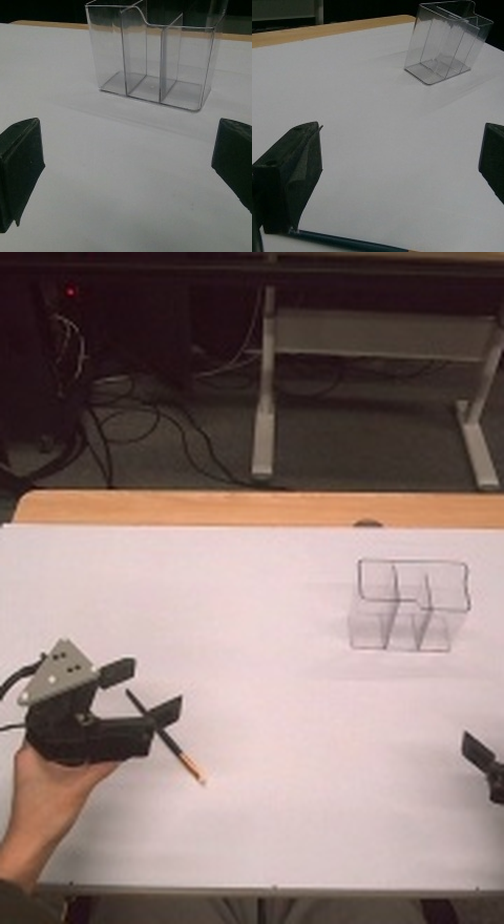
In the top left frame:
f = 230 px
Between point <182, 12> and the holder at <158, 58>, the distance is 6.5 cm.
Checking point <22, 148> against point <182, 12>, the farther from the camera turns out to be point <182, 12>.
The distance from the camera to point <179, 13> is 24.9 cm.
